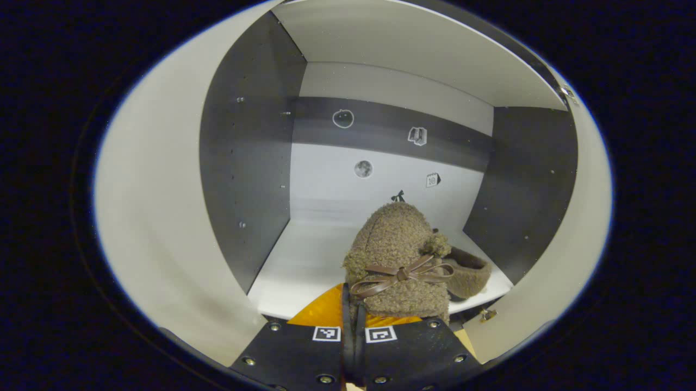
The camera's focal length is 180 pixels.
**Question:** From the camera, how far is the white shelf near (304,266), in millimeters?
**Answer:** roughly 283 mm

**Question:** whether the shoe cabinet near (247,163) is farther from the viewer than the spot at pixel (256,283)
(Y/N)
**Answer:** N

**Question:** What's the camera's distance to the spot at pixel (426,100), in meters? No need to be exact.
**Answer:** roughly 0.31 m

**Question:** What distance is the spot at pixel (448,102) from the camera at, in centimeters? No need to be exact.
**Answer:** roughly 30 cm

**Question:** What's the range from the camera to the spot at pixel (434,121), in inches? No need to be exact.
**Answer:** roughly 13 in

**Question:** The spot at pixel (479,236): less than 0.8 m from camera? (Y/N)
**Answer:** Y

